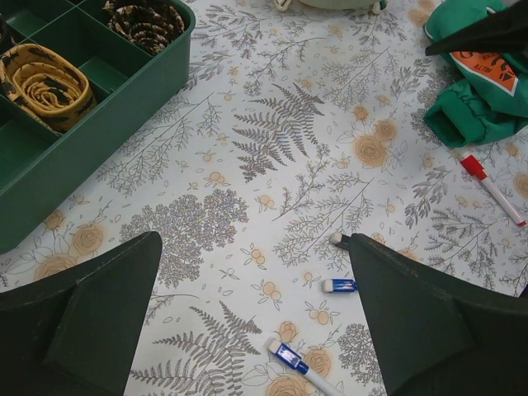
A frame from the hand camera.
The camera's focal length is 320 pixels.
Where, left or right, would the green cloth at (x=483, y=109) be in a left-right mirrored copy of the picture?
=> left
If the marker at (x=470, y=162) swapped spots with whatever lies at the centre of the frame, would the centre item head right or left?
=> right
